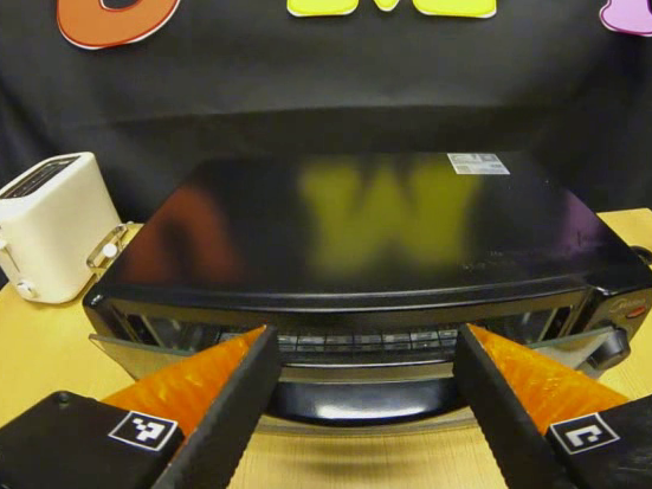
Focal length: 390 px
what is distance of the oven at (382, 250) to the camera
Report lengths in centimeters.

19.7

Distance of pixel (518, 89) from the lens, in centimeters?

48.9

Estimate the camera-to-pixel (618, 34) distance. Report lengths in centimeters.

40.6

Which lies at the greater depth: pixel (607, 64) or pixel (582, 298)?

pixel (607, 64)

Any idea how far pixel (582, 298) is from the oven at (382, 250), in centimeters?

10.9

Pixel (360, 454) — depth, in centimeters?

26.0

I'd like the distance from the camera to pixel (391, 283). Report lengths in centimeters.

17.4

